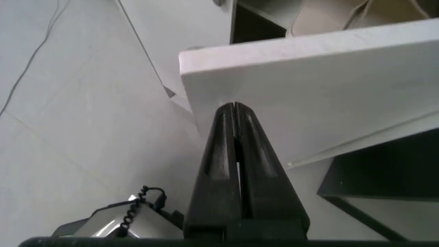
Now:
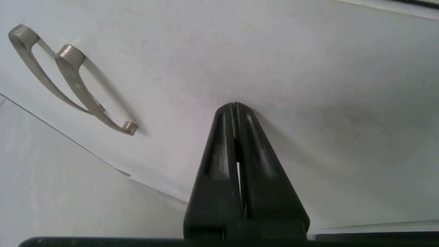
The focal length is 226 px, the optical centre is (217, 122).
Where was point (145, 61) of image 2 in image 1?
out of view
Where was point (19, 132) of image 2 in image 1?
[80, 38]
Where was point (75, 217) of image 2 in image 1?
[122, 120]
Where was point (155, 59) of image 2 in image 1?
out of view
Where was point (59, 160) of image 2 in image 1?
[113, 70]
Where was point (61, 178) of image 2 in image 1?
[114, 86]
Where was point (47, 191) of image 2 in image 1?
[102, 95]
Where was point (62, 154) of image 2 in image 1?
[116, 65]
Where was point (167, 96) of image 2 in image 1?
out of view
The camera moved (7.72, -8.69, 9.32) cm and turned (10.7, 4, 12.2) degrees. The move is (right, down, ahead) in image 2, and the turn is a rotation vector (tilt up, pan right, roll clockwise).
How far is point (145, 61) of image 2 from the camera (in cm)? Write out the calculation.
Match in image 1: out of view, so can't triangulate
Depth: about 17.0 cm
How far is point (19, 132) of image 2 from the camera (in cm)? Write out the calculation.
Match in image 1: (80, 38)
Lens distortion: small
Without the rotation = (80, 38) rotated by (-10.7, -4, -12.2) degrees = (53, 112)
Disparity in x = 53 - 19 = 34 px
Pixels from centre = 53 - 217 = -164 px
Depth = (focal length * move right - pixels from centre * move ahead) / disparity = (226 * 7.72 - (-164) * 9.32) / 34 = (1744.72 - (-1528.48)) / 34 = 3273.2 / 34 = 96.3 cm
